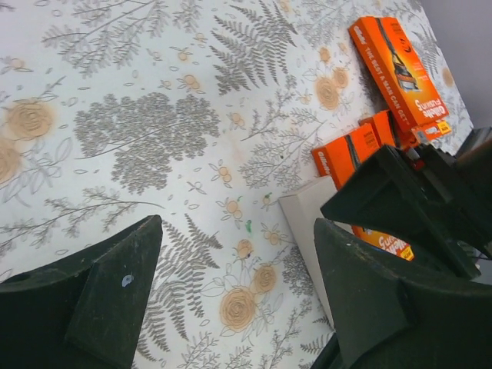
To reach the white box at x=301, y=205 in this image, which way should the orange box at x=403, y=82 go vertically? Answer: down
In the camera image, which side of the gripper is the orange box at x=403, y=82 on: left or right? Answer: right
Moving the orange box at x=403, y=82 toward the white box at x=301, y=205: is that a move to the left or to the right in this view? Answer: left
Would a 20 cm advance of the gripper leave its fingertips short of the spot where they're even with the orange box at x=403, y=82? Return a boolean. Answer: true
